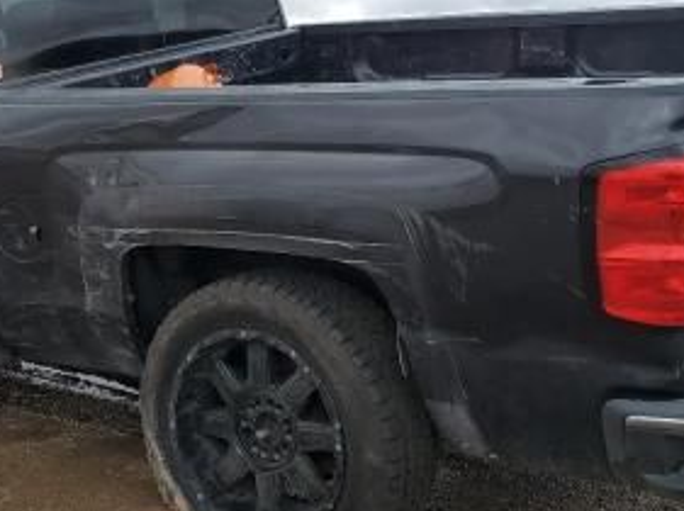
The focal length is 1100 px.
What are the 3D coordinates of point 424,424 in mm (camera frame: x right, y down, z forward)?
(206, 429, 2836)

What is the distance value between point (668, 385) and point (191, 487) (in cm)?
139

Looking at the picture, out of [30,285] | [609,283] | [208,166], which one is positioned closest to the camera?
[609,283]

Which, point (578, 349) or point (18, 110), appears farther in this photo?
point (18, 110)

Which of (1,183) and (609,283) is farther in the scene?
(1,183)

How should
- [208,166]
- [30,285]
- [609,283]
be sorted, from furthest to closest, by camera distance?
1. [30,285]
2. [208,166]
3. [609,283]

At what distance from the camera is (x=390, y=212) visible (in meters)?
2.63

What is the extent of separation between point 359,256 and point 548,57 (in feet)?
6.80

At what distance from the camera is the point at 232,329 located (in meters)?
2.96

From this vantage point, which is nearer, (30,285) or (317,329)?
(317,329)

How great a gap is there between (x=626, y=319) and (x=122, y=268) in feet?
4.75

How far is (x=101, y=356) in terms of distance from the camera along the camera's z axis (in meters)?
3.41

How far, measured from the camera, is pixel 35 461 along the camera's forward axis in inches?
146

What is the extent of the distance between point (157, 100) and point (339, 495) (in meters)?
1.16

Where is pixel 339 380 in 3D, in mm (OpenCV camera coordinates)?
(-9, 314, 2781)

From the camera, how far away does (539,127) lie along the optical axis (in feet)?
8.02

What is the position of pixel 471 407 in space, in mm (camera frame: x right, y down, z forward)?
(304, 364, 2690)

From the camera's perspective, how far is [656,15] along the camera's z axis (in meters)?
4.22

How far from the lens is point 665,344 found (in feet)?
8.02

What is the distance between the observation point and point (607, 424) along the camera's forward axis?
2.52 metres

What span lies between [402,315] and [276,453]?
0.58 metres

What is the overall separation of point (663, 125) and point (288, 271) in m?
1.04

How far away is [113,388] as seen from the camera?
4415mm
